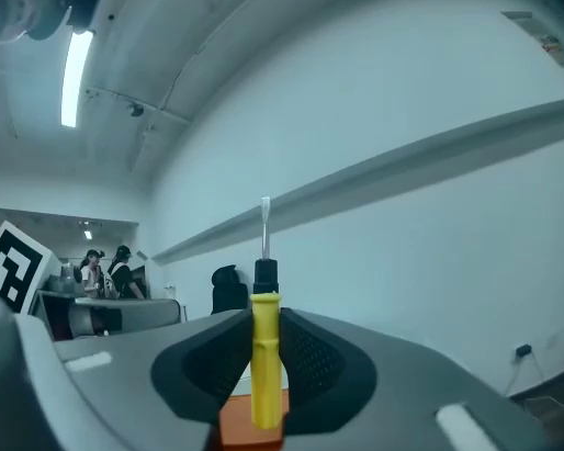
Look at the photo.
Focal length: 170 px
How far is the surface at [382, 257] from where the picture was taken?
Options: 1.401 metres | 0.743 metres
0.743 metres
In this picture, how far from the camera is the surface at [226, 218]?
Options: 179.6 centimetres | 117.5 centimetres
117.5 centimetres
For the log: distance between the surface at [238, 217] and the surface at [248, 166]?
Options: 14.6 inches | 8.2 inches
14.6 inches
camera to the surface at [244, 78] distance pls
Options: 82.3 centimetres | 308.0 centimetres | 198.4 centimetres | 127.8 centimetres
127.8 centimetres
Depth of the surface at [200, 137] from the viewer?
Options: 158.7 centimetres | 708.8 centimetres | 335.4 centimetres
158.7 centimetres
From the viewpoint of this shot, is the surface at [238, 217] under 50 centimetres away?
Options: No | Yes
No
